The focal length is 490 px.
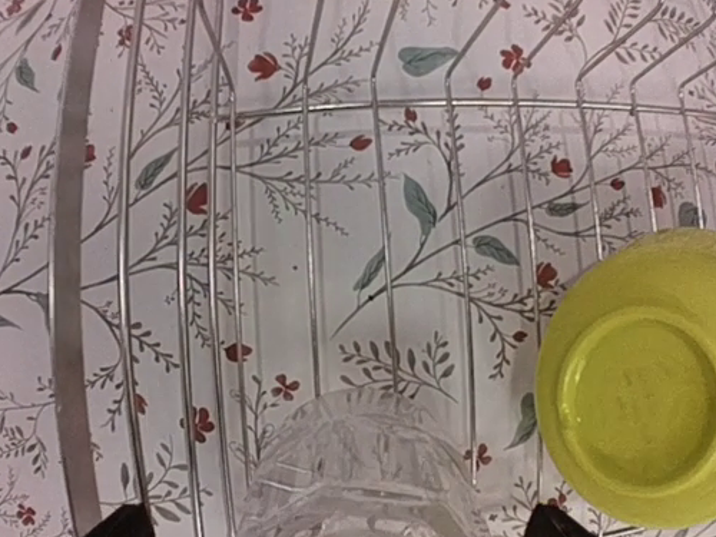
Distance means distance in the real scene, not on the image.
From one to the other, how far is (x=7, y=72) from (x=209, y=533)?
29.3 centimetres

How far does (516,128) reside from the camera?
0.727ft

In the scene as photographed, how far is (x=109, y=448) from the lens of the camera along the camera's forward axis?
0.208 meters

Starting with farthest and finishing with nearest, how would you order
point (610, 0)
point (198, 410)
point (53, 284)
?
point (610, 0), point (198, 410), point (53, 284)

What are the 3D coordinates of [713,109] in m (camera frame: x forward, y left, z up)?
(0.222, -0.206, 0.093)

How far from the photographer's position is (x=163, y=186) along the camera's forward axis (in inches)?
8.74

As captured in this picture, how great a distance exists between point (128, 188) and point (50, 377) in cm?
10.6

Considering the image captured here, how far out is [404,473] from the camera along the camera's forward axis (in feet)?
0.352

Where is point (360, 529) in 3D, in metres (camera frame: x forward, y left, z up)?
(0.092, -0.001, -0.054)

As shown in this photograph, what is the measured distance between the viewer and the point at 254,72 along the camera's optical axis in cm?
22.8

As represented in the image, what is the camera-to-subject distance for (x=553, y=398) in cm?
15.0

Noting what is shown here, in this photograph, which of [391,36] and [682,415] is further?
[391,36]

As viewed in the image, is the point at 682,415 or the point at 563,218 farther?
the point at 563,218

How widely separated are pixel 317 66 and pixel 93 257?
0.146m

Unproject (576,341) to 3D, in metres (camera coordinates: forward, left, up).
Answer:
(0.143, -0.069, -0.022)

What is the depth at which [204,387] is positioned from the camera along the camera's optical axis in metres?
0.211

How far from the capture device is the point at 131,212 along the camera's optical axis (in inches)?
8.74

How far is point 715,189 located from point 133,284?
0.307 metres

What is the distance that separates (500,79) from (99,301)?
0.743 feet

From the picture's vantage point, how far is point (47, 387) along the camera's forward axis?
0.213 metres

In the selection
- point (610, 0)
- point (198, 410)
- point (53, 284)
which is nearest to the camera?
point (53, 284)

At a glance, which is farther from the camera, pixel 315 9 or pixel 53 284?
pixel 315 9

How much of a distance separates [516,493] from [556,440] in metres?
0.069
